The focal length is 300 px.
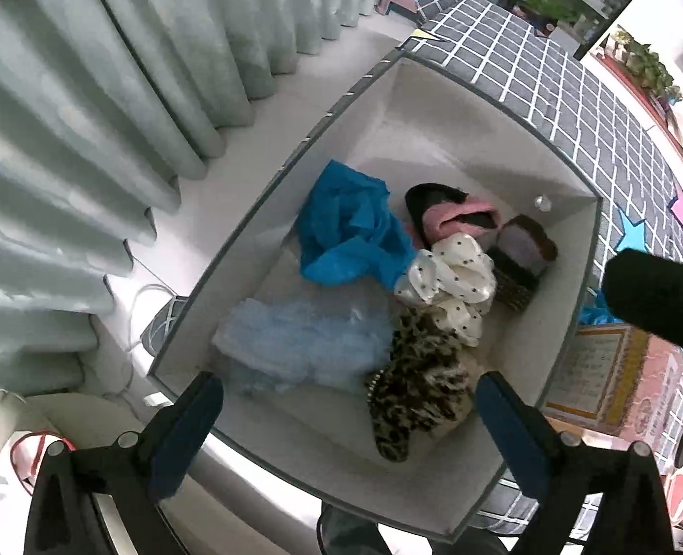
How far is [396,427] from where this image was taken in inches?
6.74

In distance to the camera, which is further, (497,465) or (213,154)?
(213,154)

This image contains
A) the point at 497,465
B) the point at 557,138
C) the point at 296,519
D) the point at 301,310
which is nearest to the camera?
the point at 497,465

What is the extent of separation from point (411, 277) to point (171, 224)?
861 mm

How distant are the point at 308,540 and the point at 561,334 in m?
0.948

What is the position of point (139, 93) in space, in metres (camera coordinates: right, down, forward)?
(-0.426, -0.389, 0.440)

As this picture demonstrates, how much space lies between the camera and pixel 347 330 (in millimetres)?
197

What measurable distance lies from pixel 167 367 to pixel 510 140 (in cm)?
29.1

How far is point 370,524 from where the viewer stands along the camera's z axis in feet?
1.406

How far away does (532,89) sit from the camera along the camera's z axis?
305 mm

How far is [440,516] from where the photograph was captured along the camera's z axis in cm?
13.7

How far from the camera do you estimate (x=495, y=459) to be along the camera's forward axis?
0.143 meters

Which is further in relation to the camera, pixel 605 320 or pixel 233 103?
pixel 233 103

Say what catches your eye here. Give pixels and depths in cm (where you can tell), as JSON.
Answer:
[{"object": "white polka-dot scrunchie", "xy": [449, 287], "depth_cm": 18.1}, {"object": "leopard-print scrunchie", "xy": [419, 386], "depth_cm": 16.6}, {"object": "white bag", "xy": [16, 465]}, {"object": "bright blue crumpled cloth", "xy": [351, 227], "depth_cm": 18.7}]

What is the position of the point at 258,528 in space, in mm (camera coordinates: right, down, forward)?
(-258, 752, 652)

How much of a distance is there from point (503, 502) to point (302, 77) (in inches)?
48.49

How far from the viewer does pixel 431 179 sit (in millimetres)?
265

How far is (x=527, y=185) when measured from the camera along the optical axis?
0.230m
